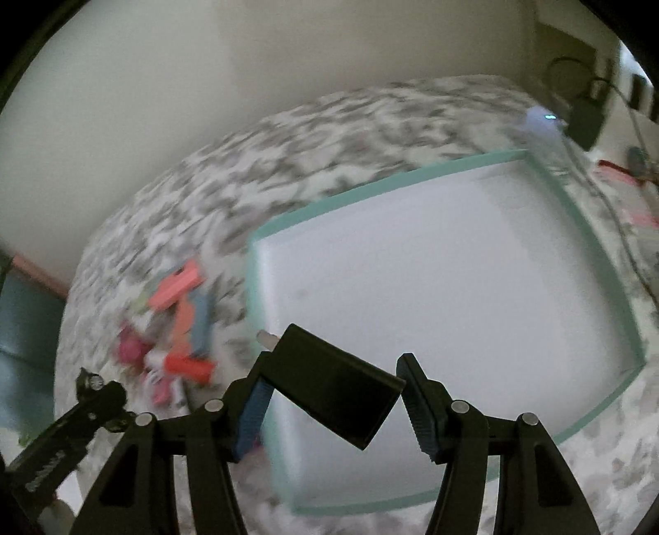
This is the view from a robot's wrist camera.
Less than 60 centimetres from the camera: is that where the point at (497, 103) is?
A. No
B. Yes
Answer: B. Yes
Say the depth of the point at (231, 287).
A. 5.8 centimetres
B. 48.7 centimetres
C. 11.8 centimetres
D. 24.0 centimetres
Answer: D. 24.0 centimetres
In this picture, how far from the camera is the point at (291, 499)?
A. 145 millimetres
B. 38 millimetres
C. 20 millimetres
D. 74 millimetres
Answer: A. 145 millimetres
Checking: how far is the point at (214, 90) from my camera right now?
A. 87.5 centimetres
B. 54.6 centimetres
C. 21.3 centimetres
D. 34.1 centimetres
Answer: D. 34.1 centimetres
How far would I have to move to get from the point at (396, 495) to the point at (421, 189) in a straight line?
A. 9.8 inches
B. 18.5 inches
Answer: A. 9.8 inches
